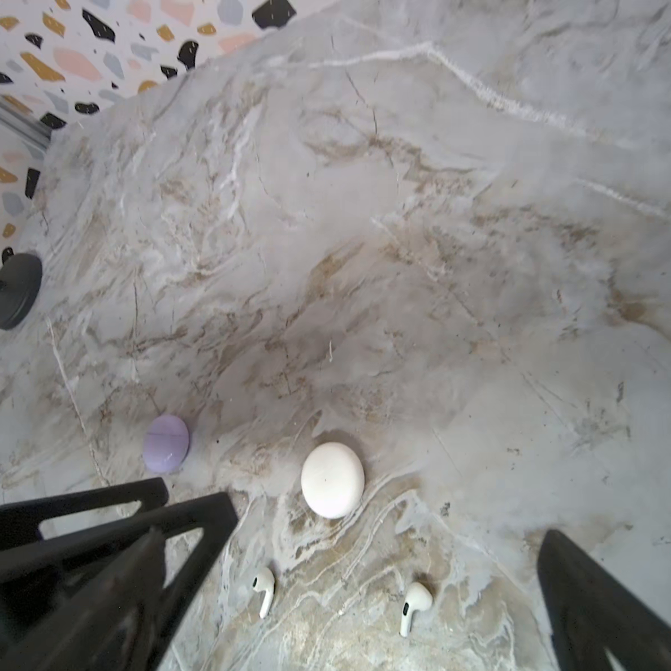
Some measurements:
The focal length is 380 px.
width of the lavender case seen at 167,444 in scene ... 48 mm
